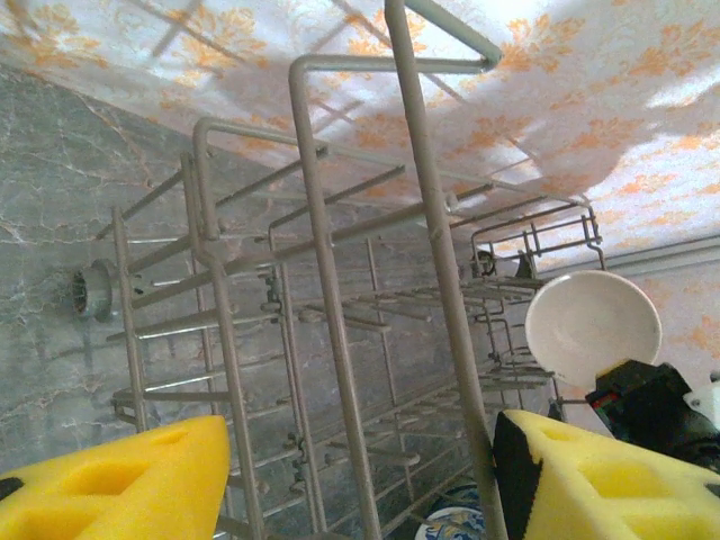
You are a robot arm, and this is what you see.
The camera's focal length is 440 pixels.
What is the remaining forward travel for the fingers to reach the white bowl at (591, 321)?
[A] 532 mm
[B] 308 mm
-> B
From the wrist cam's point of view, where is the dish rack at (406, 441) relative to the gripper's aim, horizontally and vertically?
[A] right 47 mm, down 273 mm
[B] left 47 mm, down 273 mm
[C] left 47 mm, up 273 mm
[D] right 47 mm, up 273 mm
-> A
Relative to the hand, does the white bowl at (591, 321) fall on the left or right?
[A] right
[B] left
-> A
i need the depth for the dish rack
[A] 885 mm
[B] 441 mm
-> B
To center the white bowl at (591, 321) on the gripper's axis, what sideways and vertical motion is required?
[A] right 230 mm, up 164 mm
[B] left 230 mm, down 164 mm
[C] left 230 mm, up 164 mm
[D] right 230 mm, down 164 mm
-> D
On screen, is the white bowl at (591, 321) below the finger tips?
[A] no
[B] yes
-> A
